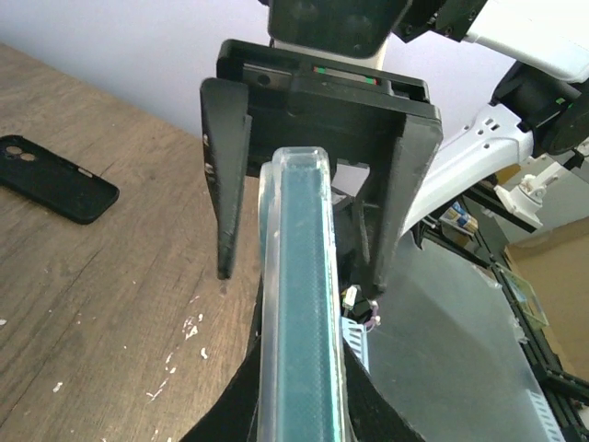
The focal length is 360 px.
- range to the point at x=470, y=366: 23.1 in
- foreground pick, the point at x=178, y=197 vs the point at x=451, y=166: the point at x=451, y=166
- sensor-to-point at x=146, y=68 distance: 25.8 in
